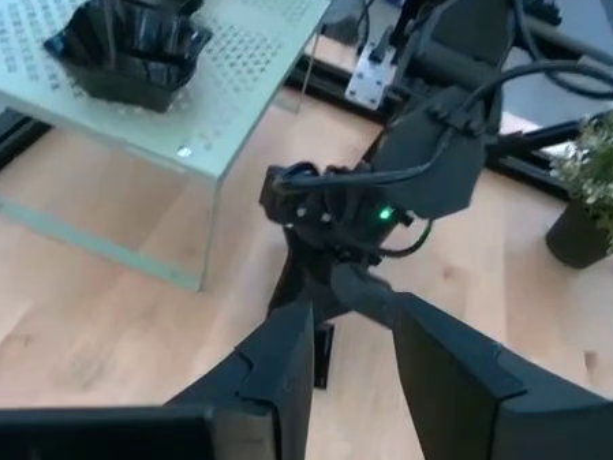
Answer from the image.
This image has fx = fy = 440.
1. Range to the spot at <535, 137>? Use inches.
23.3in
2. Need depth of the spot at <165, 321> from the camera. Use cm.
37.7cm
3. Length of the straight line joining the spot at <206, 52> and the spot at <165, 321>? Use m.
0.230m
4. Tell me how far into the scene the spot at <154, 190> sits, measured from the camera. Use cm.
45.9cm
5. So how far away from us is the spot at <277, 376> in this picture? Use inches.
2.6in
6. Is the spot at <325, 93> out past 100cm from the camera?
Nope
